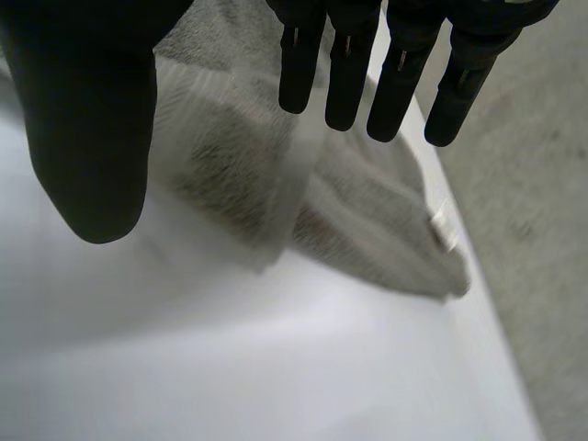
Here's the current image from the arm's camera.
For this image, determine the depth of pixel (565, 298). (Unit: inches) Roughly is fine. 18 inches
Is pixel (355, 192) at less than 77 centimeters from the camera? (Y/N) Y
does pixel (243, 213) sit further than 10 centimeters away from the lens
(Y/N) Y
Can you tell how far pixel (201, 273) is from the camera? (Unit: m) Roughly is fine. 0.17 meters
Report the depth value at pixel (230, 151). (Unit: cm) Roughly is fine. 22 centimeters
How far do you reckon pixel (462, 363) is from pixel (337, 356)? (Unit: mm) 204 millimeters
